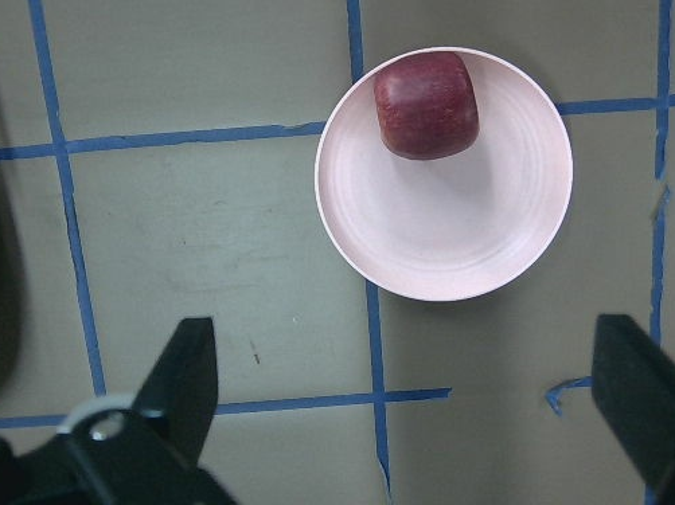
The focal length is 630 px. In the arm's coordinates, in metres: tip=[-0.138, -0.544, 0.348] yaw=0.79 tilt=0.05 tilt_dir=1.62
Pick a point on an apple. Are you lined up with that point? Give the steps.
Apple: pixel (422, 92)
Going straight down, the gripper lands at: (369, 156)
Offset right in the image ≈ 0.034 m
Offset up in the image ≈ 0.052 m
Image right, in the arm's axes = (cos(yaw), sin(yaw)) = (cos(0.79), sin(0.79)) = (0.704, 0.710)
Image up, in the arm's axes = (-sin(yaw), cos(yaw)) = (-0.710, 0.704)
Move = offset right × image right + offset up × image up = 0.034 × (0.704, 0.710) + 0.052 × (-0.710, 0.704) = (-0.013, 0.061) m
New position = tip + move = (-0.138, -0.544) + (-0.013, 0.061) = (-0.151, -0.483) m
Distance to move = √((-0.013)² + 0.061²) = 0.062 m
Lined up (within 0.02 m)? 0.062 ≥ 0.02, so no
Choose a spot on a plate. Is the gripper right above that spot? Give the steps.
Plate: pixel (447, 228)
Going straight down, the gripper lands at: (369, 156)
Offset right in the image ≈ 0.062 m
Offset up in the image ≈ -0.060 m
Image right, in the arm's axes = (cos(yaw), sin(yaw)) = (cos(0.79), sin(0.79)) = (0.704, 0.710)
Image up, in the arm's axes = (-sin(yaw), cos(yaw)) = (-0.710, 0.704)
Move = offset right × image right + offset up × image up = 0.062 × (0.704, 0.710) + (-0.060) × (-0.710, 0.704) = (0.086, 0.002) m
New position = tip + move = (-0.138, -0.544) + (0.086, 0.002) = (-0.052, -0.542) m
Distance to move = √(0.086² + 0.002²) = 0.086 m
Lined up (within 0.02 m)? 0.086 ≥ 0.02, so no
